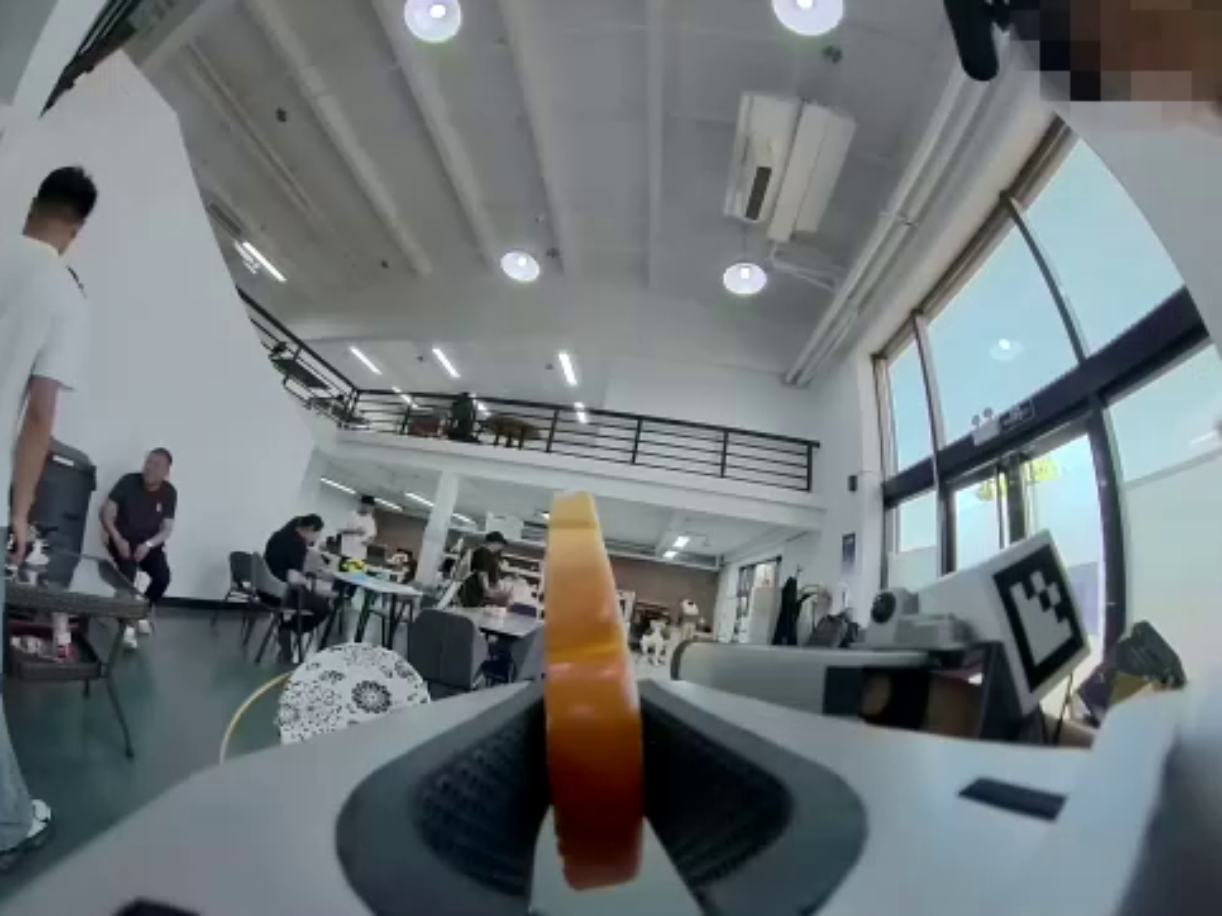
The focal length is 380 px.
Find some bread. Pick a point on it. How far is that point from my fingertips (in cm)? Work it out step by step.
Where the fingertips would meet: pixel (606, 676), depth ≈ 11.0 cm
Bread: pixel (590, 702), depth ≈ 8.4 cm
Ahead = object depth - fingertip depth = 8.4 - 11.0 = -2.6 cm
Right of the fingertips ≈ -0.5 cm
Down from the fingertips ≈ -0.6 cm
Straight-line distance = sqrt(ahead^2 + right^2 + down^2) = sqrt((-2.6)^2 + (-0.5)^2 + (-0.6)^2) = 2.7 cm
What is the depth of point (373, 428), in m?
5.874
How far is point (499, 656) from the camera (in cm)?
239.4
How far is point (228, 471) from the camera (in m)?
2.744
